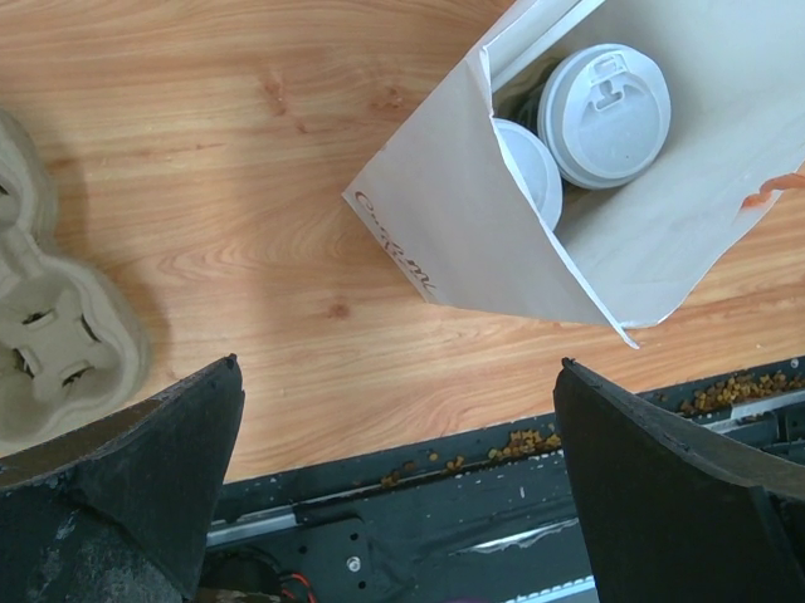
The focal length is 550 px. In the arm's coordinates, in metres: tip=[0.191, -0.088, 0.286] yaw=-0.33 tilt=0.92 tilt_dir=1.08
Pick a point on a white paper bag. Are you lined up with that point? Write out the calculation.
White paper bag: pixel (769, 62)
Going straight down, the gripper lands at: (322, 332)
Offset right in the image ≈ 0.229 m
Offset up in the image ≈ 0.158 m
Image right, in the arm's axes = (cos(yaw), sin(yaw)) = (cos(-0.33), sin(-0.33)) = (0.946, -0.324)
Image up, in the arm's axes = (-sin(yaw), cos(yaw)) = (0.324, 0.946)
Move = offset right × image right + offset up × image up = 0.229 × (0.946, -0.324) + 0.158 × (0.324, 0.946) = (0.268, 0.075) m
New position = tip + move = (0.191, -0.088) + (0.268, 0.075) = (0.459, -0.013) m
Distance to move = √(0.268² + 0.075²) = 0.278 m
Lined up (within 0.02 m)? 0.278 ≥ 0.02, so no
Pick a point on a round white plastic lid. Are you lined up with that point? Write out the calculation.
Round white plastic lid: pixel (606, 101)
Going straight down, the gripper lands at: (322, 332)
Offset right in the image ≈ 0.166 m
Offset up in the image ≈ 0.151 m
Image right, in the arm's axes = (cos(yaw), sin(yaw)) = (cos(-0.33), sin(-0.33)) = (0.946, -0.324)
Image up, in the arm's axes = (-sin(yaw), cos(yaw)) = (0.324, 0.946)
Move = offset right × image right + offset up × image up = 0.166 × (0.946, -0.324) + 0.151 × (0.324, 0.946) = (0.206, 0.089) m
New position = tip + move = (0.191, -0.088) + (0.206, 0.089) = (0.397, 0.001) m
Distance to move = √(0.206² + 0.089²) = 0.224 m
Lined up (within 0.02 m)? 0.224 ≥ 0.02, so no
